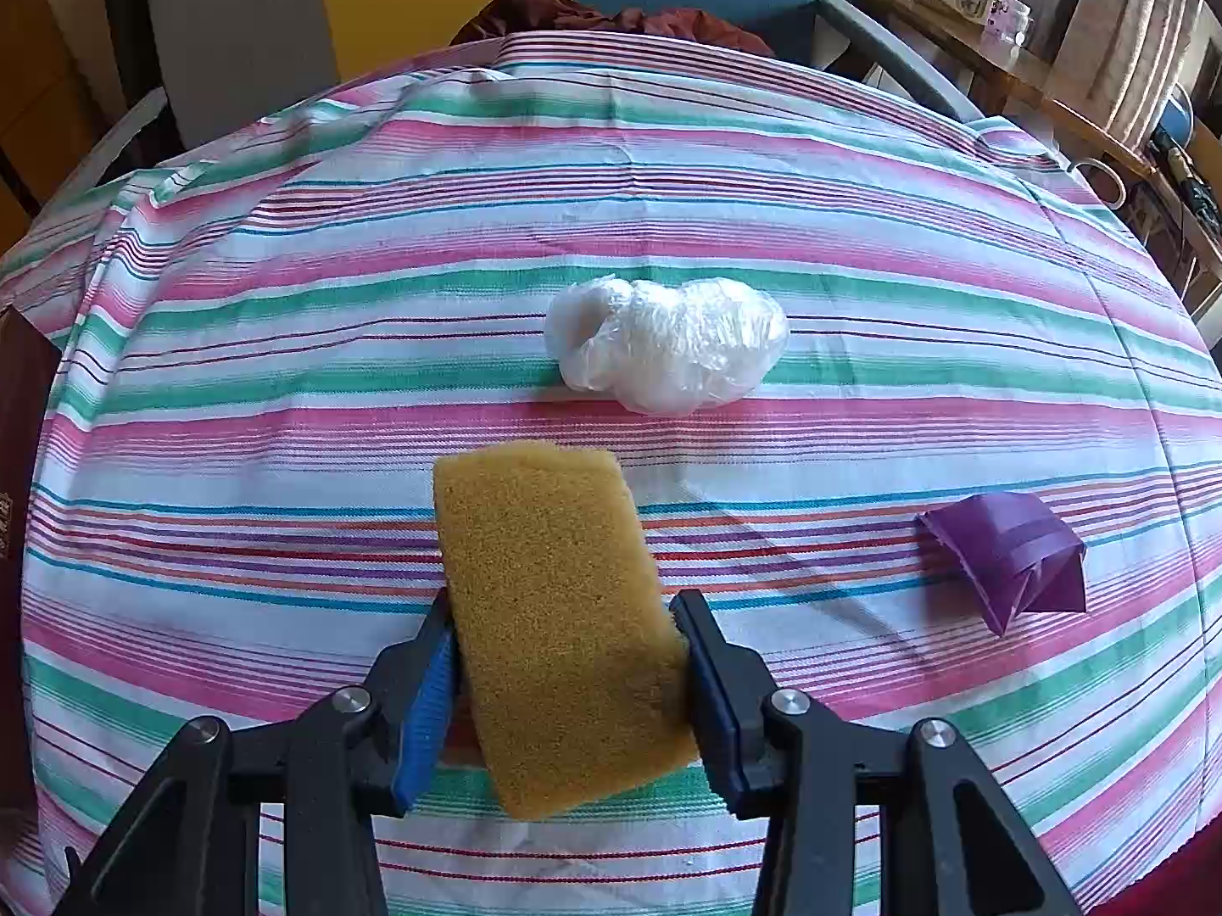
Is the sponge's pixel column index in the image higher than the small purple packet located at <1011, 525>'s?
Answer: No
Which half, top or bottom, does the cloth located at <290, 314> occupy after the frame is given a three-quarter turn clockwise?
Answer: Bottom
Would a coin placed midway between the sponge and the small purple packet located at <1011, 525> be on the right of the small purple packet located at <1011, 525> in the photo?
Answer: No
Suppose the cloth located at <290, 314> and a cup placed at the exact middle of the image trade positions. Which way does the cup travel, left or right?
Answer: Left
